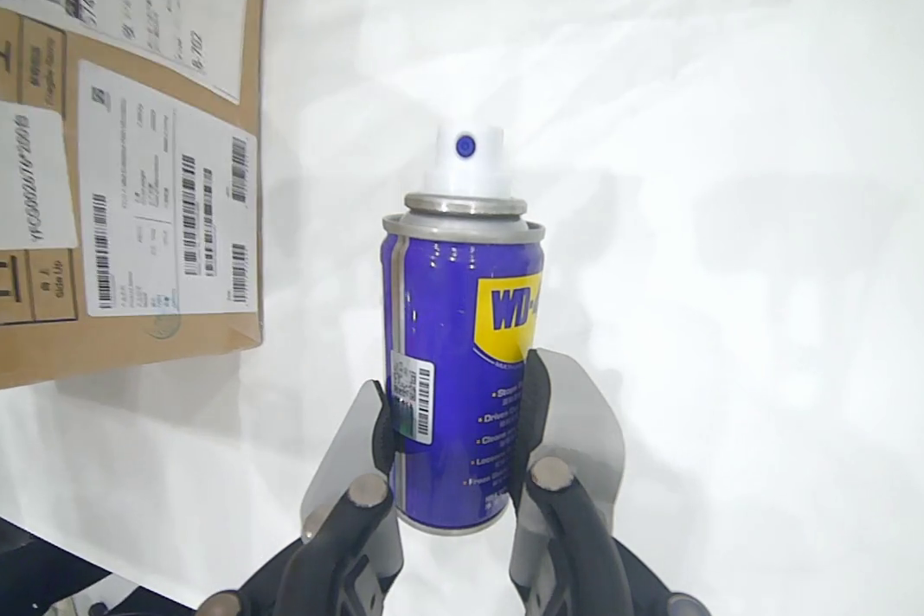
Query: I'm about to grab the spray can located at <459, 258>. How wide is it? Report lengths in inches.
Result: 1.5 inches
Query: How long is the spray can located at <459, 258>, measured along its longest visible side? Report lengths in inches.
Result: 4.2 inches
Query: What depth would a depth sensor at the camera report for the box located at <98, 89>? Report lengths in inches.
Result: 5.8 inches
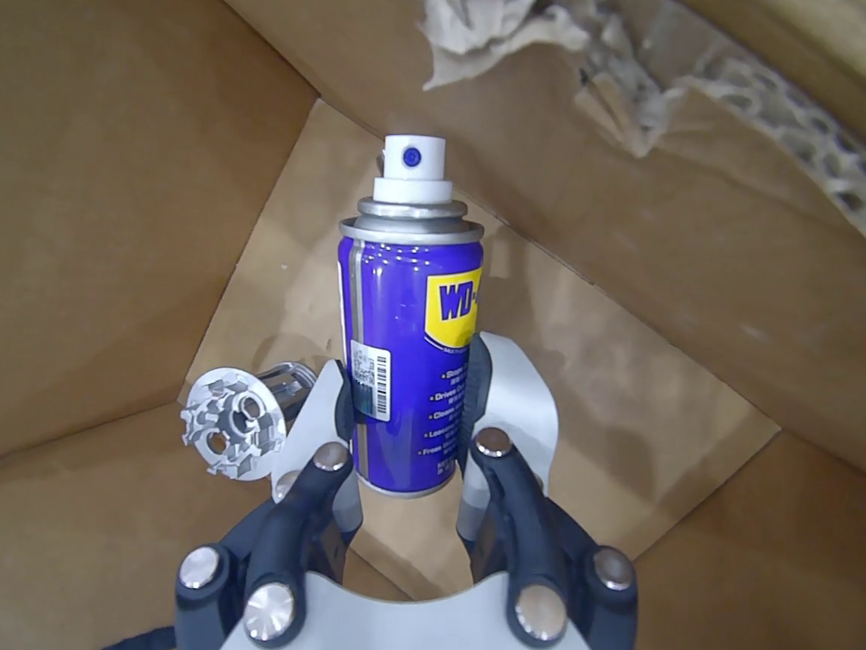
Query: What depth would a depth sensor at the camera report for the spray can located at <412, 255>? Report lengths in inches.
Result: 3.6 inches
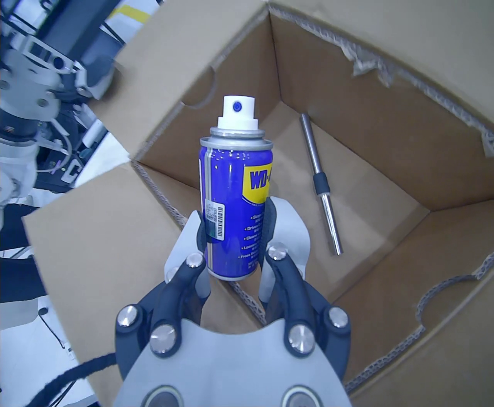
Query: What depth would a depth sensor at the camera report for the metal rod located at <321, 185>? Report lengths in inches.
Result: 11.0 inches
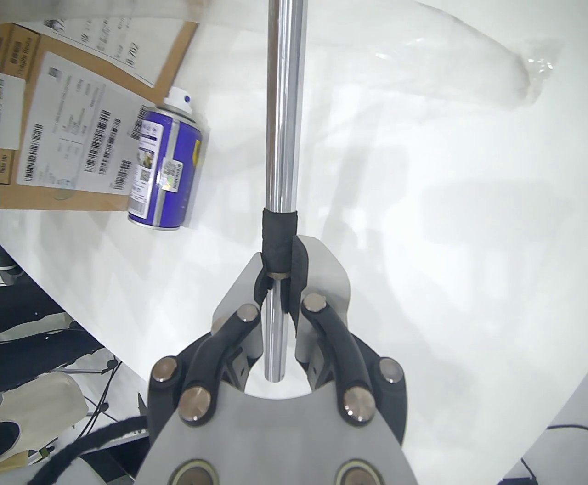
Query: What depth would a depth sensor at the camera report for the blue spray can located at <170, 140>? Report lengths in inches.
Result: 6.9 inches
